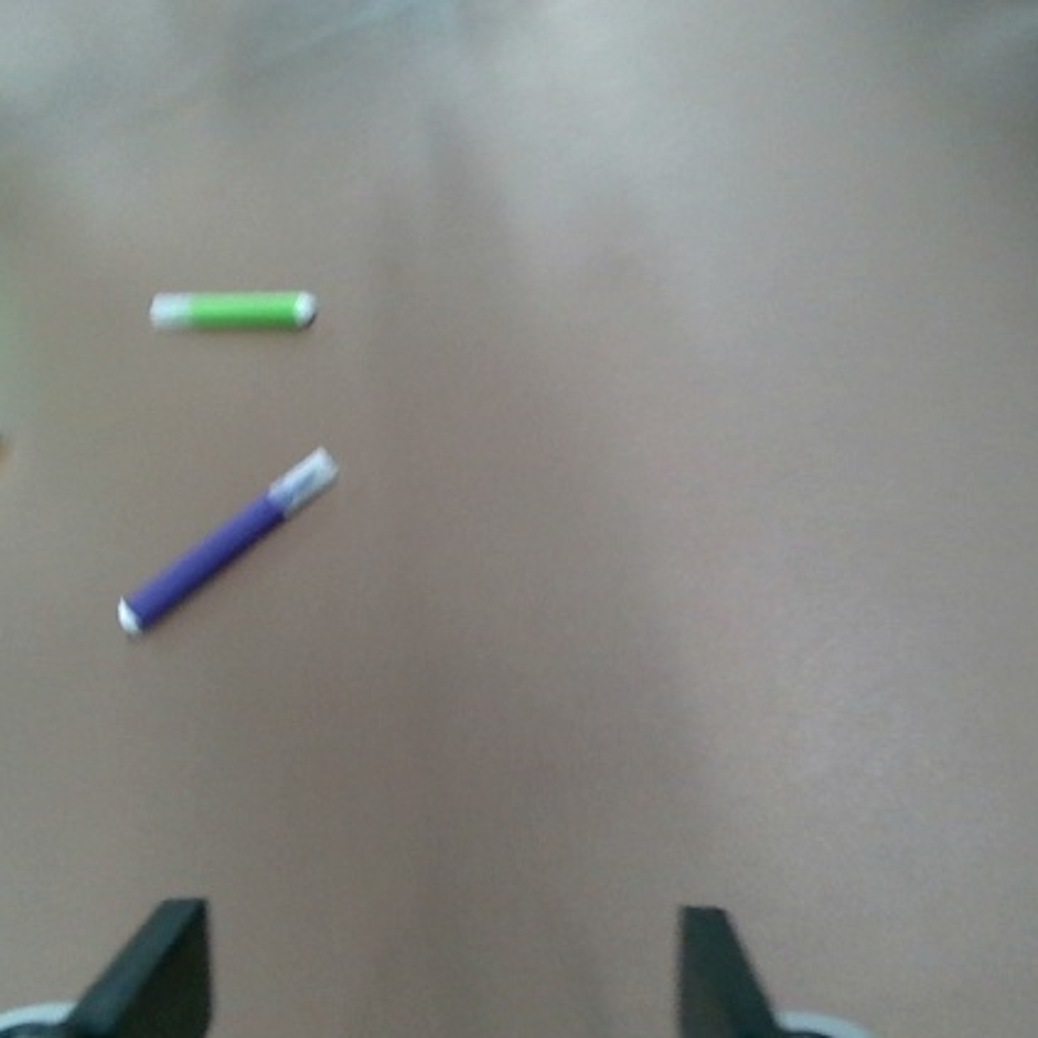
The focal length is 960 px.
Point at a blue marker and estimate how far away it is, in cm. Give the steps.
Location: (316, 473)
Endpoints: (121, 625), (333, 461)
Size in pixels = √((333 - 121)² + (625 - 461)²) = 268 px
Actual size ≈ 13.5 cm
Distance from the camera = focal length · actual size / size in pixels = 960 · 13.5 / 268 = 48.4 cm
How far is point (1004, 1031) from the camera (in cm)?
27.2
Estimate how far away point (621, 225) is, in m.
0.55
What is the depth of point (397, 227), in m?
0.62
